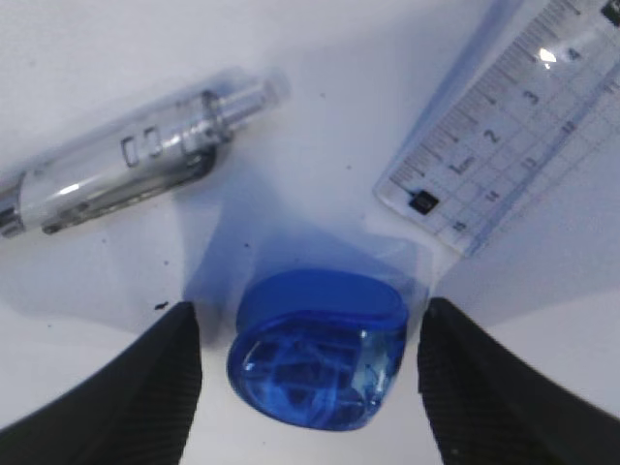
The planar move that aligns the end effector with the pen at pixel (137, 170) is 3.3 cm left and 4.3 cm up.
The gap from the gripper tips to the blue pencil sharpener at pixel (315, 359) is around 1.7 cm.
From where the picture was taken, the pen at pixel (137, 170) is about 9.3 cm away.
